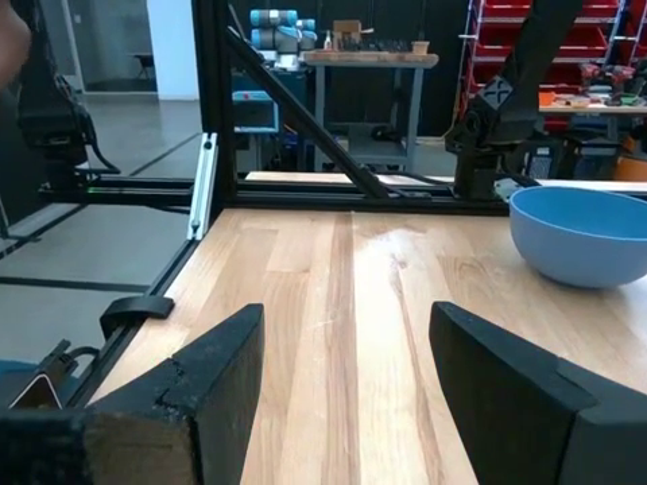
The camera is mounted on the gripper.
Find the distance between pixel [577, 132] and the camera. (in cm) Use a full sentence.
Pixel [577, 132] lies at roughly 269 cm from the camera.
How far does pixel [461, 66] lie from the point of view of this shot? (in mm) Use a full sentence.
Pixel [461, 66] lies at roughly 3552 mm from the camera.
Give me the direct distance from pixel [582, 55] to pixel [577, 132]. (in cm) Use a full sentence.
Measured point to point, pixel [582, 55] and pixel [577, 132] are 104 cm apart.
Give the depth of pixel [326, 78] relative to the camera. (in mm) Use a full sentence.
Relative to the camera, pixel [326, 78] sits at a depth of 2461 mm.
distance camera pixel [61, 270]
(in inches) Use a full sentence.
Pixel [61, 270] is at a depth of 81 in.
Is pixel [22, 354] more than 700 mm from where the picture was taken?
yes
